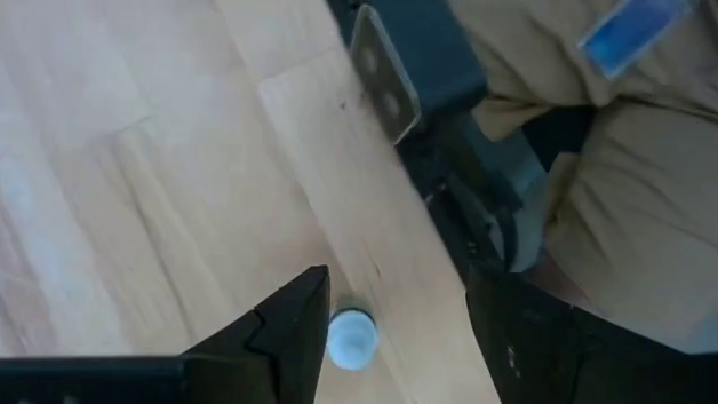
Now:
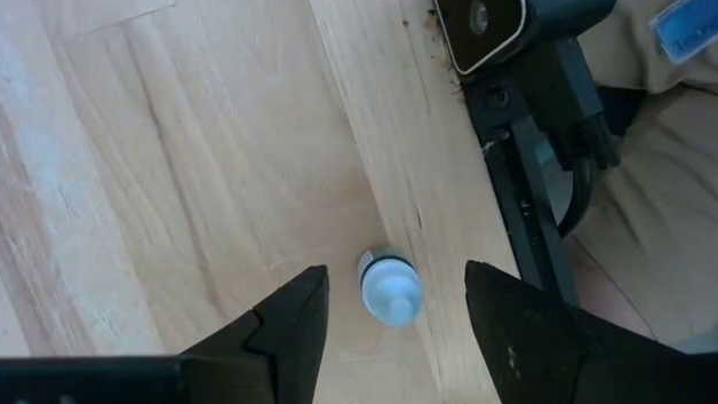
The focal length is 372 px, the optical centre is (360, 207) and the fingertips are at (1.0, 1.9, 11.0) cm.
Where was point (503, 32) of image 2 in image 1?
[409, 117]
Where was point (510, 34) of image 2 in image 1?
[411, 120]
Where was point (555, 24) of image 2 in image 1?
[442, 110]
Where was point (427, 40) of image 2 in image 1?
[362, 118]
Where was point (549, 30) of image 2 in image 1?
[440, 113]
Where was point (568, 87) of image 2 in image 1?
[473, 152]
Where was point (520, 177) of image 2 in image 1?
[462, 221]
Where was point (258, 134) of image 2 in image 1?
[229, 215]
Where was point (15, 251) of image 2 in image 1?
[25, 343]
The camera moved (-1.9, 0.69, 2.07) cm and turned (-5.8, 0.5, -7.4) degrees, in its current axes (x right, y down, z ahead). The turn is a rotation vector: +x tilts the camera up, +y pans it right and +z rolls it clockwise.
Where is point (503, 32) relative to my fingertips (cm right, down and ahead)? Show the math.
Match in image 1: (409, 117)
Lens distortion: small
Corrected for the turn = (409, 117) rotated by (5.8, -0.5, 7.4) degrees = (421, 83)
Parallax in x = 421 − 503 = -82 px
Pixels from centre = 421 − 360 = 61 px
Depth = (focal length × move right − pixels from centre × move ahead) ÷ parallax = (372 × (-1.9) − 61 × 2.07) ÷ (-82) = (-706.8 − 126.27) ÷ (-82) = -833.07 ÷ (-82) = 10.2 cm
Right of the camera = (x − centre x) × depth ÷ focal length = (503 − 360) × 10.2 ÷ 372 = 3.9 cm
Down from the camera = (y − centre y) × depth ÷ focal length = (32 − 207) × 10.2 ÷ 372 = -4.8 cm
From the fingertips = (right, down, depth) − fingertips = (3.9, -4.8, 10.2) − (1.0, 1.9, 11.0) = (2.9, -6.7, -0.8) cm
If I closed now, would that point be between the fingertips? no
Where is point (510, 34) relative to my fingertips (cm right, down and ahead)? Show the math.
Match in image 1: (411, 120)
Lens distortion: small
Corrected for the turn = (411, 120) rotated by (5.8, -0.5, 7.4) degrees = (423, 87)
Parallax in x = 423 − 510 = -87 px
Pixels from centre = 423 − 360 = 63 px
Depth = (focal length × move right − pixels from centre × move ahead) ÷ parallax = (372 × (-1.9) − 63 × 2.07) ÷ (-87) = (-706.8 − 130.41) ÷ (-87) = -837.21 ÷ (-87) = 9.6 cm
Right of the camera = (x − centre x) × depth ÷ focal length = (510 − 360) × 9.6 ÷ 372 = 3.9 cm
Down from the camera = (y − centre y) × depth ÷ focal length = (34 − 207) × 9.6 ÷ 372 = -4.5 cm
From the fingertips = (right, down, depth) − fingertips = (3.9, -4.5, 9.6) − (1.0, 1.9, 11.0) = (2.9, -6.4, -1.4) cm
If I closed now, would that point be between the fingertips? no
